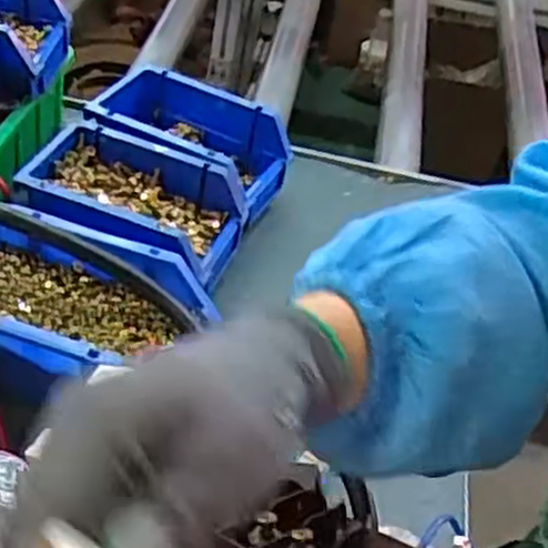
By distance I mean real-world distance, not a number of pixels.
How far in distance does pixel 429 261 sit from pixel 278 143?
1.447ft

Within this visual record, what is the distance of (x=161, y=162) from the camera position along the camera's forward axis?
666 millimetres

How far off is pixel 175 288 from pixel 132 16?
6.305 feet

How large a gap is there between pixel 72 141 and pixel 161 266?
15.9 cm

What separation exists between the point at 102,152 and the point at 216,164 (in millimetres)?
95

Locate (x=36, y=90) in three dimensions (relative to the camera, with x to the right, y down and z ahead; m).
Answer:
(-0.200, -0.152, 0.675)

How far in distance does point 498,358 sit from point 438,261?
0.045 meters

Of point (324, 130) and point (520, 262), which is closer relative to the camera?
point (520, 262)

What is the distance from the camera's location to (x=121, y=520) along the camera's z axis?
0.782 feet

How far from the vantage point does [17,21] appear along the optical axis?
0.711m

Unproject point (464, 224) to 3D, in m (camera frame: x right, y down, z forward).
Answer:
(0.073, -0.019, 0.338)

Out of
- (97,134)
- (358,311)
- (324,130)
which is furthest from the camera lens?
(324,130)

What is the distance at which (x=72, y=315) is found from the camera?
1.795ft

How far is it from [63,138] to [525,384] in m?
0.436

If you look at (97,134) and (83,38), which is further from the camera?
(83,38)

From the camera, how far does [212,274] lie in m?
0.622

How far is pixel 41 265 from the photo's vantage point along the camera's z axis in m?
0.570

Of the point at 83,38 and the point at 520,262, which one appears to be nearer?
the point at 520,262

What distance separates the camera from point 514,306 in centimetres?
32.8

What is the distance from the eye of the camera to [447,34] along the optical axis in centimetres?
221.2

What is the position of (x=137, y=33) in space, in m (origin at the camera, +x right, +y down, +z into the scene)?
(-0.371, -0.634, 2.192)

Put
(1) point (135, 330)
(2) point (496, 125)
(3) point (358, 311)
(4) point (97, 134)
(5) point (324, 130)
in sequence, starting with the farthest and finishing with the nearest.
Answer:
(5) point (324, 130), (2) point (496, 125), (4) point (97, 134), (1) point (135, 330), (3) point (358, 311)

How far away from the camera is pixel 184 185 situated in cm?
66.9
